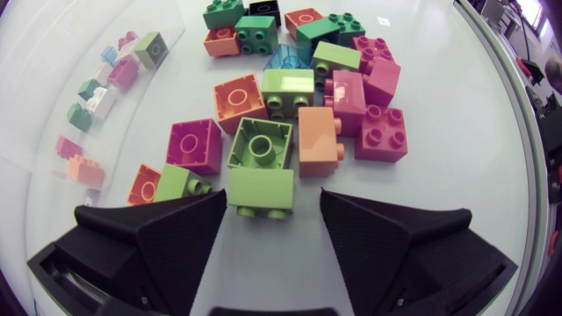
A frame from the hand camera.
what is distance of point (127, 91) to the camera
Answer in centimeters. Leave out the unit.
15.0
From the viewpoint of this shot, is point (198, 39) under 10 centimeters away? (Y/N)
N
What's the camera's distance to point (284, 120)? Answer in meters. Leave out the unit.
0.137
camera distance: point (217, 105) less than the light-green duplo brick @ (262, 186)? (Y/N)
N
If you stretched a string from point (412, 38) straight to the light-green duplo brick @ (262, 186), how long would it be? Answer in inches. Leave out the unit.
9.1
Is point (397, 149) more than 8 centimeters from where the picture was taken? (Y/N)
Y
